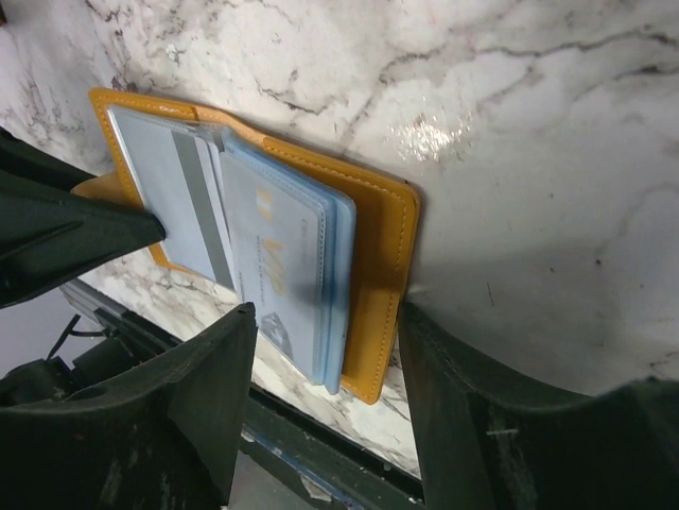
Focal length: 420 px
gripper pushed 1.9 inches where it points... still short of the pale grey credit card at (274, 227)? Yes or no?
no

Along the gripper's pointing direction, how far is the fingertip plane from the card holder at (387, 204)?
0.4 inches

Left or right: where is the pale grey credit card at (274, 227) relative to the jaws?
left

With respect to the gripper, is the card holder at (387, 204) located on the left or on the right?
right

